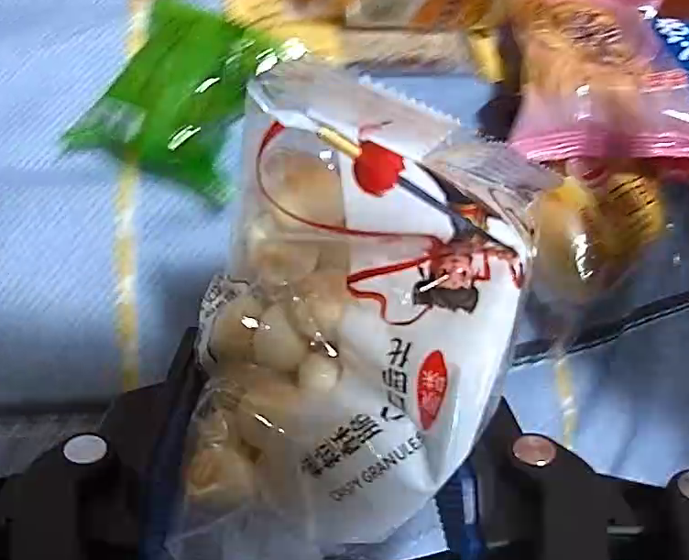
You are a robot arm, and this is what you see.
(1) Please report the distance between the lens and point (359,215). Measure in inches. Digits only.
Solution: 3.5
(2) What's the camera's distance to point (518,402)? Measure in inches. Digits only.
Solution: 8.1
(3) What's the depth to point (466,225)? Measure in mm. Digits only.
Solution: 83
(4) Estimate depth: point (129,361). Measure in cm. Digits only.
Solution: 16.5
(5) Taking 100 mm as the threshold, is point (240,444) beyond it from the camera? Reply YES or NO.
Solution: NO.
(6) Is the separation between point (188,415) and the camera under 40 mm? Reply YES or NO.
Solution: NO.
